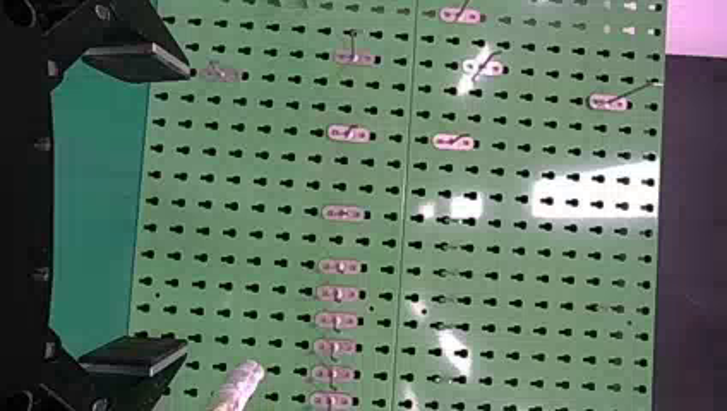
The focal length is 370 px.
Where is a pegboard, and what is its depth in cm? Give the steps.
Position in the image: (501, 240)
Edge pixels: (141, 205), (657, 205)
Apparent span = 657 − 141 = 516 px
Actual span ≈ 99.1 cm
Depth = focal length × actual span / apparent span = 370 × 99.1 / 516 = 71.1 cm
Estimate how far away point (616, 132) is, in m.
0.719
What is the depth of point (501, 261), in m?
0.704
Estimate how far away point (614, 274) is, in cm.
70.9
